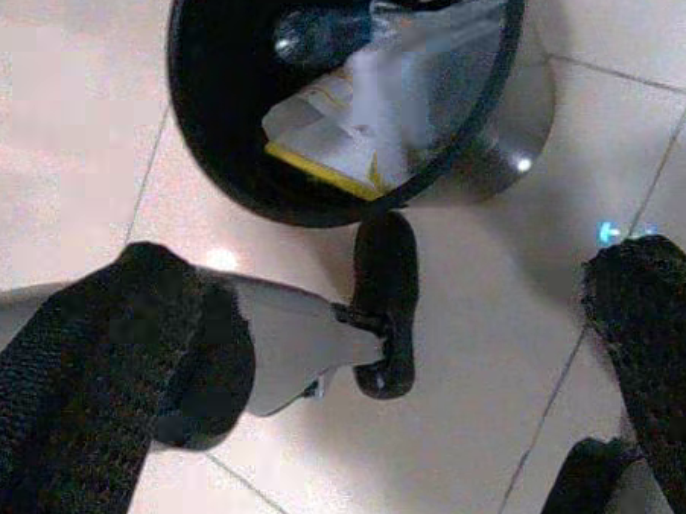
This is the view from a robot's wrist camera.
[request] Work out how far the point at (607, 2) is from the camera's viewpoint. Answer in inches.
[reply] It's about 20.1 in away.
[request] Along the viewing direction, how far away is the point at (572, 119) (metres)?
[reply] Maybe 0.534 m.
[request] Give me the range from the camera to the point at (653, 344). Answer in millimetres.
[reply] The point at (653, 344) sits about 85 mm away.
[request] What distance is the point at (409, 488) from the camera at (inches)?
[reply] 24.4 in.
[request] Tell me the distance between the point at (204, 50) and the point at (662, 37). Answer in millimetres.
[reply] Looks like 375 mm.
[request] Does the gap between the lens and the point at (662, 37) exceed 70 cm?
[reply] No
